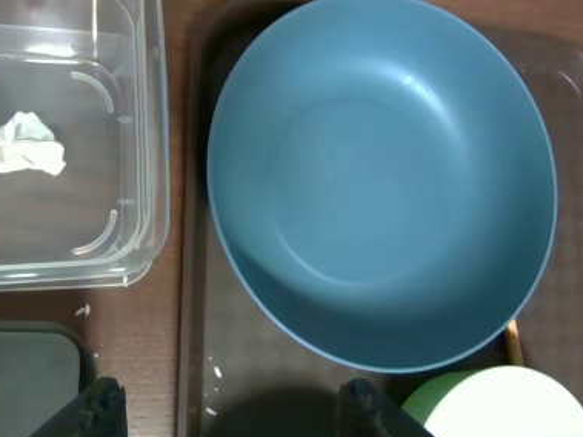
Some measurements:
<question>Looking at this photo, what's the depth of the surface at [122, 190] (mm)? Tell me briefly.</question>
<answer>270 mm from the camera.</answer>
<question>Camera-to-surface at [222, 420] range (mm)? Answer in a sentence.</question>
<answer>It's about 273 mm away.</answer>
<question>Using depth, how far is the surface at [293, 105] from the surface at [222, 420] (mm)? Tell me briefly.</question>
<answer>Close to 188 mm.</answer>
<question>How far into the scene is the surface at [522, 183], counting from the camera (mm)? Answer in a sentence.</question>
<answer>I'd estimate 313 mm.</answer>
